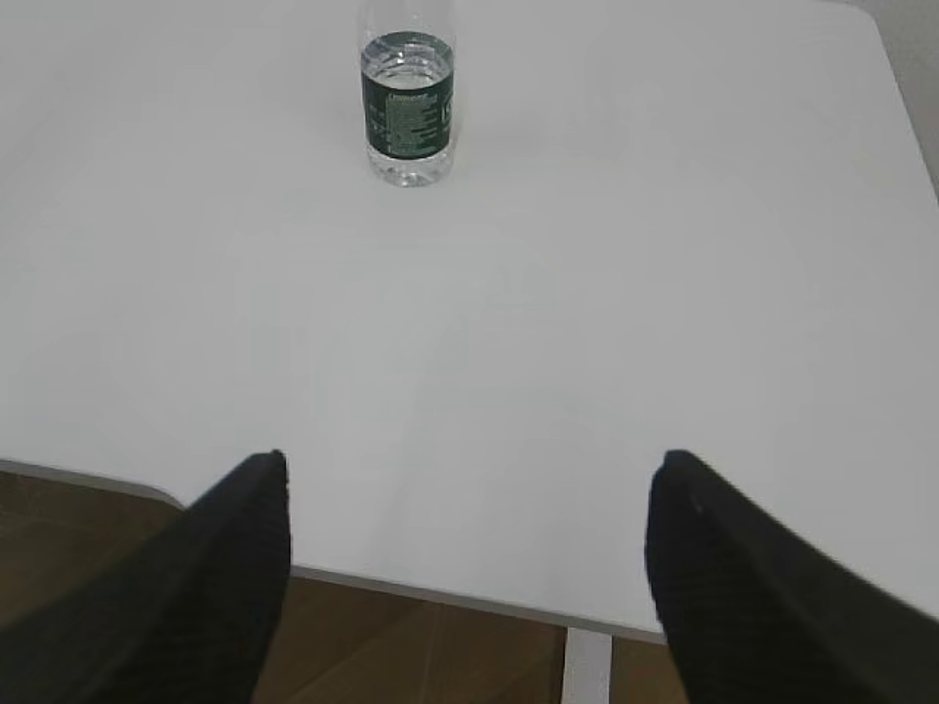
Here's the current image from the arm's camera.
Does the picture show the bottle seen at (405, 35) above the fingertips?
Yes.
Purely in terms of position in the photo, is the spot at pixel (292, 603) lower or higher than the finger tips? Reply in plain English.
The spot at pixel (292, 603) is lower in the photo.
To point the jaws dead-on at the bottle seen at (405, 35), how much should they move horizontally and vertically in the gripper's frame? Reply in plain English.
To center the bottle seen at (405, 35) on the tool axis, the gripper moves 2.8 centimeters to the left and 5.3 centimeters up.
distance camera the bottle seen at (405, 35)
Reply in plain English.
Judging by eye, the bottle seen at (405, 35) is 41.3 centimeters from the camera.
